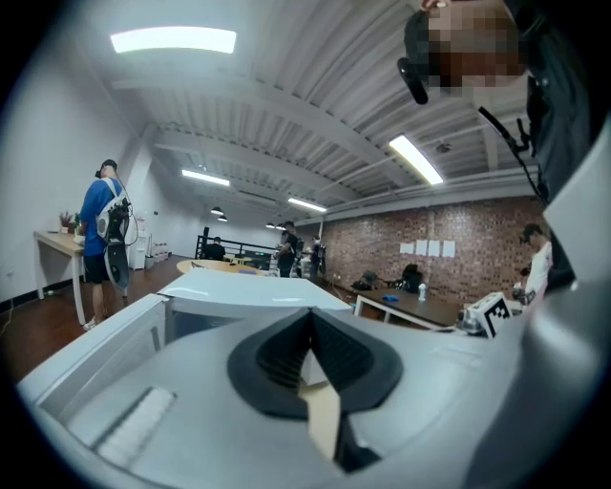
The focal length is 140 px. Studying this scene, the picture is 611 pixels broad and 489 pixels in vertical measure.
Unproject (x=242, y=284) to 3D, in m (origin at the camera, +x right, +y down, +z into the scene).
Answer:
(-0.179, 0.132, 0.387)

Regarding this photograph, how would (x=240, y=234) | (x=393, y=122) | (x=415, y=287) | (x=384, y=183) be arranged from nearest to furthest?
(x=393, y=122)
(x=415, y=287)
(x=384, y=183)
(x=240, y=234)

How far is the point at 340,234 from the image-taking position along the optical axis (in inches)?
180.08

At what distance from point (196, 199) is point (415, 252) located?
639.9 cm

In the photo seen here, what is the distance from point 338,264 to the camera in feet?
14.425

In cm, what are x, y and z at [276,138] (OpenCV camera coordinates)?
(-49.8, -174.8, 218.6)

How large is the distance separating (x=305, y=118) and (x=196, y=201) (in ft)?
15.346

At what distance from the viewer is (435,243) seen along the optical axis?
2.118 metres

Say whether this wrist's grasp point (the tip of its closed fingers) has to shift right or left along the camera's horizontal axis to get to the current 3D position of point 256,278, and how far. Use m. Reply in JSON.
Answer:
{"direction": "left", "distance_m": 0.180}

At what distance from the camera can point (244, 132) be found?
6.741ft

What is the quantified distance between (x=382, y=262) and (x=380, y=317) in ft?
4.235

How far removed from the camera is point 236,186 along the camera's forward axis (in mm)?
4186

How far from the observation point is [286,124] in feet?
6.079

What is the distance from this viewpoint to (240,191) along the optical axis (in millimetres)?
4294

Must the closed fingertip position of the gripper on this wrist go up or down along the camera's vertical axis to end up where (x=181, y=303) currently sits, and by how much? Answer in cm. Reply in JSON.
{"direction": "down", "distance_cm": 7.1}

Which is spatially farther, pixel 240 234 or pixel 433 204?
pixel 240 234

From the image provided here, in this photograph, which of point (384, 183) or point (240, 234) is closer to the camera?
point (384, 183)

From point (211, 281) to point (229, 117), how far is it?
260.7 centimetres

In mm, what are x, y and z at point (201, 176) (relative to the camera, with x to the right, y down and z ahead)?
(-2332, -1409, 2705)

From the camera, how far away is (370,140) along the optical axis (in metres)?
1.876

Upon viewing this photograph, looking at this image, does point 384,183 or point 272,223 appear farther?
point 272,223

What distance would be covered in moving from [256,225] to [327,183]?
305.7 centimetres

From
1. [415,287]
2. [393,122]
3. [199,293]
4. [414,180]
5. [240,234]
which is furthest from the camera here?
[240,234]

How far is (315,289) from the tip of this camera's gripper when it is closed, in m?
0.363

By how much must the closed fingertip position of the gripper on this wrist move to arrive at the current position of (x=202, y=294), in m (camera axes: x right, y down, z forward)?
(-0.218, 0.063, 0.140)

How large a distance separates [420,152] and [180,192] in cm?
583.5

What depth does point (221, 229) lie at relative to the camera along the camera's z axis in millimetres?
4698
